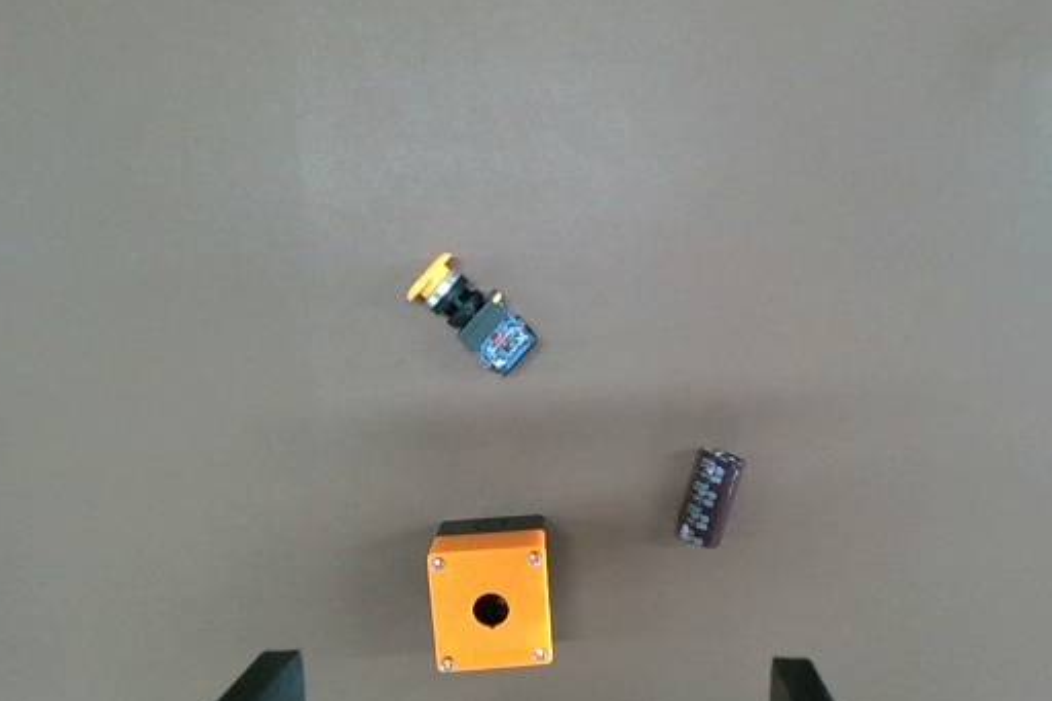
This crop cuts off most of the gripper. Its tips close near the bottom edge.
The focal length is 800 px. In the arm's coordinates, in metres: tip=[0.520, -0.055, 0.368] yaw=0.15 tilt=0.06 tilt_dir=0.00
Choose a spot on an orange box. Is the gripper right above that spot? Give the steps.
Orange box: at (490, 588)
Going straight down, the gripper lands at: (540, 408)
Offset right in the image ≈ -0.033 m
Offset up in the image ≈ -0.102 m
Image right, in the arm's axes = (cos(yaw), sin(yaw)) = (cos(0.15), sin(0.15)) = (0.989, 0.149)
Image up, in the arm's axes = (-sin(yaw), cos(yaw)) = (-0.149, 0.989)
Move = offset right × image right + offset up × image up = -0.033 × (0.989, 0.149) + (-0.102) × (-0.149, 0.989) = (-0.017, -0.106) m
New position = tip + move = (0.520, -0.055) + (-0.017, -0.106) = (0.503, -0.161) m
Distance to move = √((-0.017)² + (-0.106)²) = 0.107 m
Lined up (within 0.02 m)? 0.107 ≥ 0.02, so no
